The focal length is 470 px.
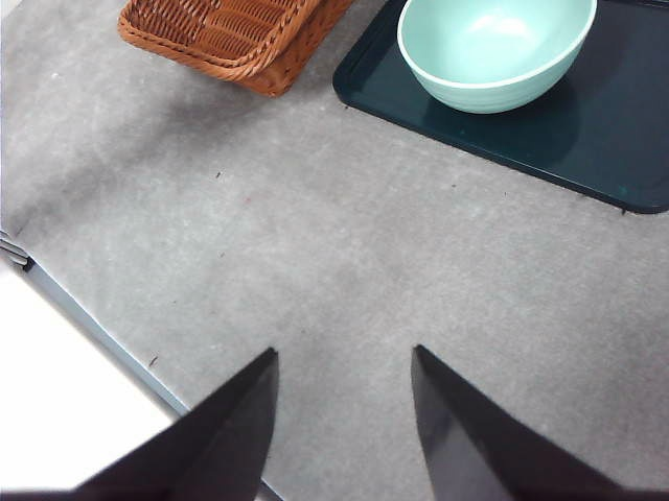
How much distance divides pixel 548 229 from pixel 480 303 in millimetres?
63

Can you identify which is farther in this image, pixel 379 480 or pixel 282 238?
pixel 282 238

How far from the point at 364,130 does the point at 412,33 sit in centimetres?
7.7

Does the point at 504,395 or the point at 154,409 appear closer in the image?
the point at 504,395

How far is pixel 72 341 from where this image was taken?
37.6 cm

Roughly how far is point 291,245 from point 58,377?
8.21 inches

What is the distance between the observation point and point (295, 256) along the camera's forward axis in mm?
343

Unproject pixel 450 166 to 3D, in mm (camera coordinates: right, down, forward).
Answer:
(76, -59, 333)

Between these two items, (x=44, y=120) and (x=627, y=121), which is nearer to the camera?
(x=627, y=121)

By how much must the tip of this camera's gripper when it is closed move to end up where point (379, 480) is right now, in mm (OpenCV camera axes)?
(20, 101, 142)

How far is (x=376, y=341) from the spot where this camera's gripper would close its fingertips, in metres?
0.178

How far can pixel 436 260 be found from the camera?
0.307 meters

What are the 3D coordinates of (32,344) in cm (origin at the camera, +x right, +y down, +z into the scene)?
(-25.3, 7.9, 38.7)

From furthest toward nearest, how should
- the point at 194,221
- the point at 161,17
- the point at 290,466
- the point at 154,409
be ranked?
the point at 161,17 > the point at 194,221 > the point at 154,409 > the point at 290,466

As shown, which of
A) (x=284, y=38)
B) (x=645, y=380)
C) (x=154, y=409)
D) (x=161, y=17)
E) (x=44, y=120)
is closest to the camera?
(x=645, y=380)

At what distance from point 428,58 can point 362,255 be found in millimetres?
149

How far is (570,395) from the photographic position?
0.830 feet

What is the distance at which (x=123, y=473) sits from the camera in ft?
0.231

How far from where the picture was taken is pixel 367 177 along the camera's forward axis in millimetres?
351

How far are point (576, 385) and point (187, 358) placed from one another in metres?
0.250

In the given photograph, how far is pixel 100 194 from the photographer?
0.436 m

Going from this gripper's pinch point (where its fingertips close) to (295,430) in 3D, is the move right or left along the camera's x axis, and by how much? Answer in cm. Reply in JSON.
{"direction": "left", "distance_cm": 3.0}

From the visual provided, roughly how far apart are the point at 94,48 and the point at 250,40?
0.724ft

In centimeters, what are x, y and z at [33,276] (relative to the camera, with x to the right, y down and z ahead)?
(-27.5, 2.4, 42.2)

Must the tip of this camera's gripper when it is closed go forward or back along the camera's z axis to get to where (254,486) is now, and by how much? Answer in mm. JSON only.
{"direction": "back", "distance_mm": 21}

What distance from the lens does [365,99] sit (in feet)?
1.239

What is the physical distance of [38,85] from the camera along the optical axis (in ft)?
1.794
